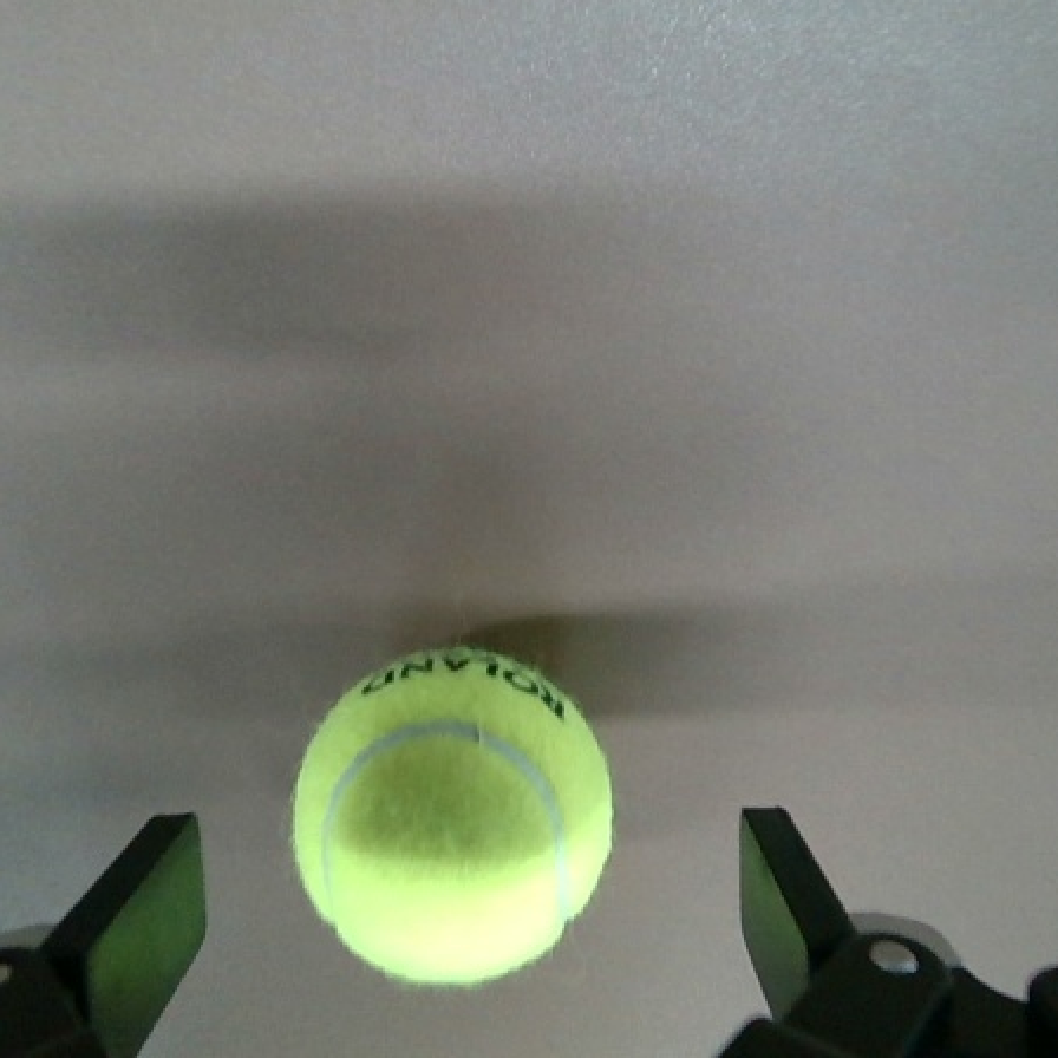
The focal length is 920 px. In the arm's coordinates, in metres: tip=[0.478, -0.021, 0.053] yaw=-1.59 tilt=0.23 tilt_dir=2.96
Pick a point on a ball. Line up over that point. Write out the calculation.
Ball: pixel (452, 811)
Going straight down, the gripper lands at: (474, 810)
Error right in the picture ≈ -0.005 m
Error up in the picture ≈ -0.001 m
Picture right, in the arm's axes = (cos(yaw), sin(yaw)) = (cos(-1.59), sin(-1.59)) = (-0.019, -1.000)
Picture up, in the arm's axes = (-sin(yaw), cos(yaw)) = (1.000, -0.019)
Move = error right × picture right + error up × picture up = -0.005 × (-0.019, -1.000) + (-0.001) × (1.000, -0.019) = (-0.001, 0.005) m
Target = tip + move = (0.478, -0.021) + (-0.001, 0.005) = (0.477, -0.016) m
Distance to move = √((-0.001)² + 0.005²) = 0.005 m
Lined up before moving (within 0.02 m)? 0.005 < 0.02, so yes
